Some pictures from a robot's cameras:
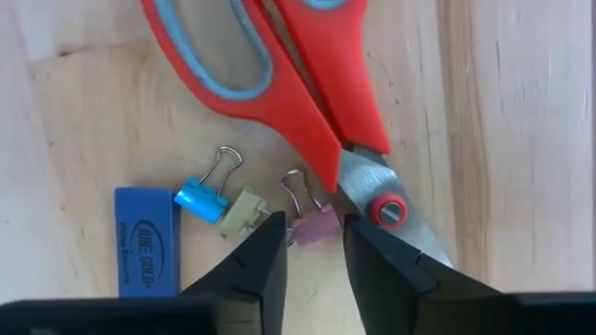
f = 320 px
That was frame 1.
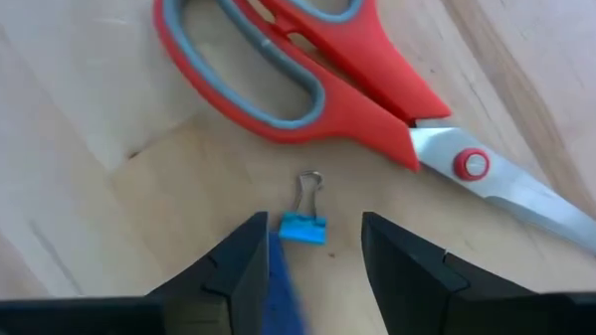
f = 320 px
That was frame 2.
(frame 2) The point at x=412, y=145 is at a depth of 103 millimeters.
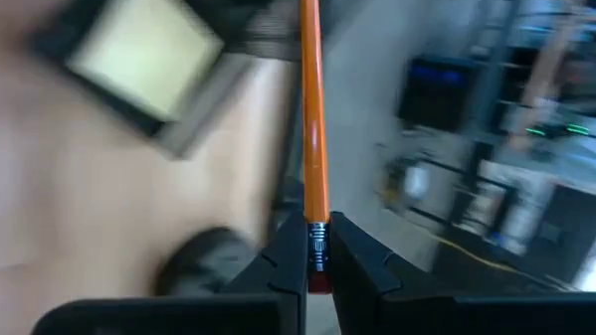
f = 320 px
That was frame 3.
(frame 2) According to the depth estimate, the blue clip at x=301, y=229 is 109 millimeters from the camera.
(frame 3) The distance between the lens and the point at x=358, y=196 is 2719 millimeters.
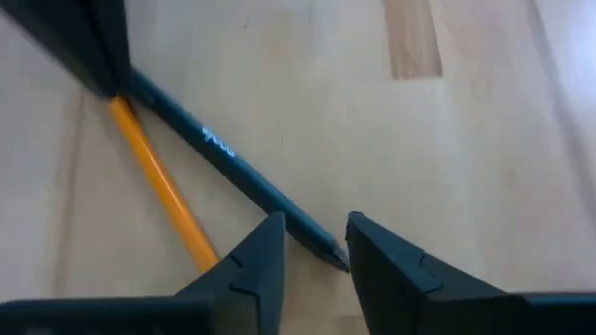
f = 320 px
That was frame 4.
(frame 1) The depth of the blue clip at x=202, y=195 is 103 millimeters.
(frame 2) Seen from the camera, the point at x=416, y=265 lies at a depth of 72 millimeters.
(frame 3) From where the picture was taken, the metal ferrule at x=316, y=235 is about 97 millimeters away.
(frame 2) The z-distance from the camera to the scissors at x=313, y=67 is 101 millimeters.
